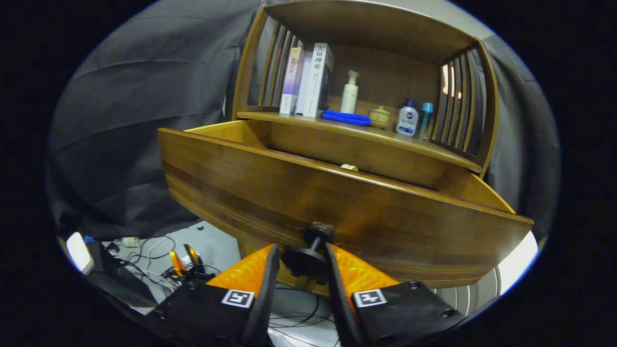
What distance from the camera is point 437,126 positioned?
468 mm

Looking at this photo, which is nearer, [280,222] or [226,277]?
[226,277]

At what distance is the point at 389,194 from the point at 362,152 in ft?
1.066

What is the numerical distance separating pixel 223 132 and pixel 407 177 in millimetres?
439

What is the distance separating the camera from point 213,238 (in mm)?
802

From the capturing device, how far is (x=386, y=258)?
0.137m

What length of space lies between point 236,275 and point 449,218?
160mm

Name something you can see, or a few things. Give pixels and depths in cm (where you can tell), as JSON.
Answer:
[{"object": "dark knob", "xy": [305, 256]}, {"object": "pulled-out drawer", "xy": [333, 207], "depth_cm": 13.7}]

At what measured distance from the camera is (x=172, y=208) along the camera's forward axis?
0.733 meters

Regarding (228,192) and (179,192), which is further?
(179,192)

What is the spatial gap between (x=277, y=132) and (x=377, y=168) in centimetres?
28.9

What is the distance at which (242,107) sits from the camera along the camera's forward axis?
0.362 metres

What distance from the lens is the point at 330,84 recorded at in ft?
1.760

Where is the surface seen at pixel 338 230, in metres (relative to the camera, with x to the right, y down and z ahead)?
(0.026, 0.055, 0.144)

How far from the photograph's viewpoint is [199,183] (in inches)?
7.77

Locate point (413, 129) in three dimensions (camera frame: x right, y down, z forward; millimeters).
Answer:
(323, -158, 467)

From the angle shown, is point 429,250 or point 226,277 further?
point 429,250

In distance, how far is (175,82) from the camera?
559mm
